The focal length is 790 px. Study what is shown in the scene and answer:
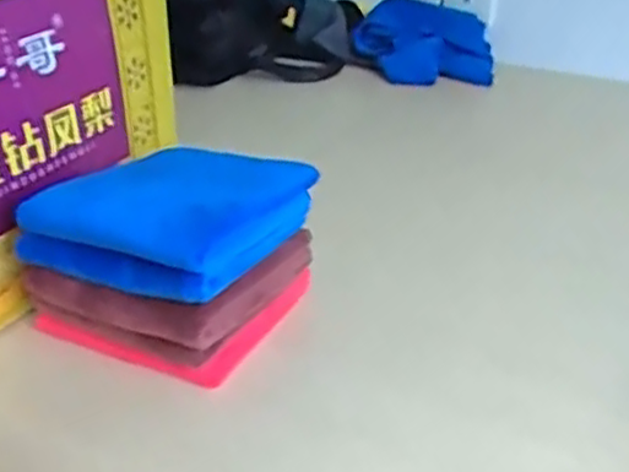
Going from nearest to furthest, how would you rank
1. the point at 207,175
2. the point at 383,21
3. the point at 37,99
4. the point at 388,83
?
the point at 207,175 → the point at 37,99 → the point at 388,83 → the point at 383,21

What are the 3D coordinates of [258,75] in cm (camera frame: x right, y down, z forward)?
(-10.3, -29.6, 146.5)

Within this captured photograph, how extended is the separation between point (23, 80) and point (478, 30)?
93.1cm

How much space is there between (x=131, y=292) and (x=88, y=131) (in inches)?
9.07

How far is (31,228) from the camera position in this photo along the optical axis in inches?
25.02

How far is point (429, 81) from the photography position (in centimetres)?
138.8

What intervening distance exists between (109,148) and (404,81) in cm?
69.8

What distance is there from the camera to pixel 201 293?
1.910 feet

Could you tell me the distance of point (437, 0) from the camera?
5.021 ft

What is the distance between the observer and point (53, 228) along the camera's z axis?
0.629 m

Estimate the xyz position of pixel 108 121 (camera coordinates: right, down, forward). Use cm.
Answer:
(-20.2, -11.2, 79.3)

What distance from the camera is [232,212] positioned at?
60.6 centimetres

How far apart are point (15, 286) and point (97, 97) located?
0.618ft

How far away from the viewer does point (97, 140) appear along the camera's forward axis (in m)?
0.783

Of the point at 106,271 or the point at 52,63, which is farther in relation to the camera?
the point at 52,63

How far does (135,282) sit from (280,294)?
14.9 cm

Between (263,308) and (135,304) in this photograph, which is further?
(263,308)

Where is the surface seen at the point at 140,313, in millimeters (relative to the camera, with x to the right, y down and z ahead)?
(-130, 58, 603)

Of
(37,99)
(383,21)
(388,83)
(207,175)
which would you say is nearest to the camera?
(207,175)

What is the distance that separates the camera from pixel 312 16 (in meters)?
1.617

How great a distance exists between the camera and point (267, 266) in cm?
65.7

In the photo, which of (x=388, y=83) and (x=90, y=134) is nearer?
(x=90, y=134)

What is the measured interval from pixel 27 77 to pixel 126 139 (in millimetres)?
138
